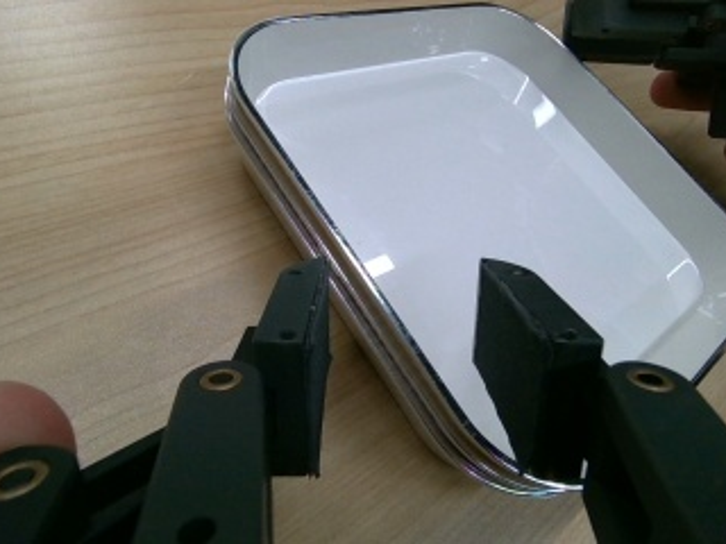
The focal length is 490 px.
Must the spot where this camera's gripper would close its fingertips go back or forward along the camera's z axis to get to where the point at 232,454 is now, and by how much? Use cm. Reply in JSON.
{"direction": "back", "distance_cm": 5.8}

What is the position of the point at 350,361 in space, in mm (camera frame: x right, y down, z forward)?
(-3, 25, 137)

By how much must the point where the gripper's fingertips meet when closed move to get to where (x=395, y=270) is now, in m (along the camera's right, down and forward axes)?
(0.001, -0.008, 0.042)

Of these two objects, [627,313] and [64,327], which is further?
[627,313]

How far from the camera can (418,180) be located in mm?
176

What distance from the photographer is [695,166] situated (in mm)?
266

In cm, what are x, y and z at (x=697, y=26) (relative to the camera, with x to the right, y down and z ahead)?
(12.4, -9.1, 18.2)

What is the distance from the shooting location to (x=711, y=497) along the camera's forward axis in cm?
4.9

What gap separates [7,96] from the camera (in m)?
0.139

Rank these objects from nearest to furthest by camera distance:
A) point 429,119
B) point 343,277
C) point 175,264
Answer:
point 343,277 < point 175,264 < point 429,119

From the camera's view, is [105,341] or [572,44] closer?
[105,341]

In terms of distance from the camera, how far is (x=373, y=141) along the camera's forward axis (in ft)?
0.583

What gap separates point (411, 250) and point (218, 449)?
0.371 ft

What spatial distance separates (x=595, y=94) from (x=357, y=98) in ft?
0.331

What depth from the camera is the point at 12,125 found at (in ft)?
0.444

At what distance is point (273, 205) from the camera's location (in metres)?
0.142

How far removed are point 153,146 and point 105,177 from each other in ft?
0.060

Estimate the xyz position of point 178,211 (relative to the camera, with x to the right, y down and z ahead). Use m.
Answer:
(-0.053, -0.017, 0.141)

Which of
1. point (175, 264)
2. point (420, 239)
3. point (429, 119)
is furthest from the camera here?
point (429, 119)

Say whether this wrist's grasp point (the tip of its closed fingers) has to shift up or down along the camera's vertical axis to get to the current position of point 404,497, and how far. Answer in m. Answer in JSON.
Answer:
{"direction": "down", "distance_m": 0.049}

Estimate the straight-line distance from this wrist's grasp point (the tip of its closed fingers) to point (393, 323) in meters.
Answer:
0.005

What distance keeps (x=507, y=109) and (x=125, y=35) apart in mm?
150

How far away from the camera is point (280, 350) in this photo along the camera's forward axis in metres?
0.071

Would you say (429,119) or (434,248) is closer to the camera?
(434,248)

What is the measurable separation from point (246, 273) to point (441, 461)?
0.074 meters

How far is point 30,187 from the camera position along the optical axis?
0.129 metres

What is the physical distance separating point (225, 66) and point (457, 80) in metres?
0.095
